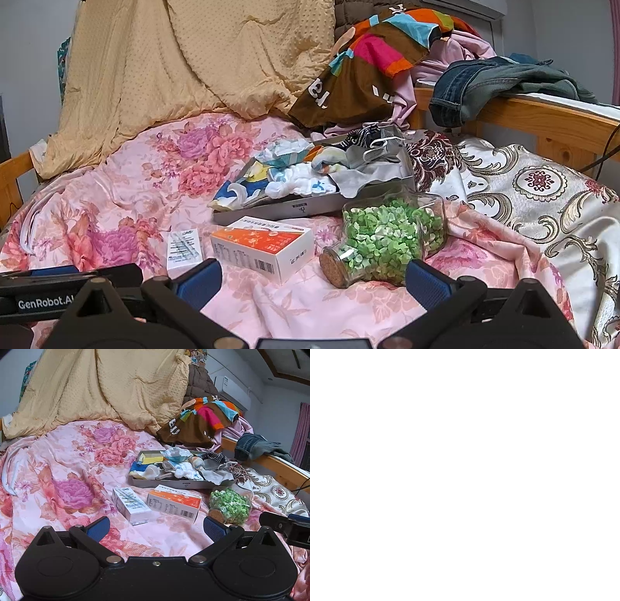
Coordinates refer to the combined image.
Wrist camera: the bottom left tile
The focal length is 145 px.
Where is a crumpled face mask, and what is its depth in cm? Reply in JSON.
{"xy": [176, 454], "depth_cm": 46.1}
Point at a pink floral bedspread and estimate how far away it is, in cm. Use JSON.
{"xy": [67, 475], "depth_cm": 37.7}
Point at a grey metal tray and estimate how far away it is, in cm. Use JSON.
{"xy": [184, 485], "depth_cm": 45.4}
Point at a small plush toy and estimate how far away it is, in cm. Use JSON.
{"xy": [197, 461], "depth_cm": 46.0}
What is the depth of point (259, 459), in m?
0.540
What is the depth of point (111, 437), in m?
0.694
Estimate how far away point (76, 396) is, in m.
0.666
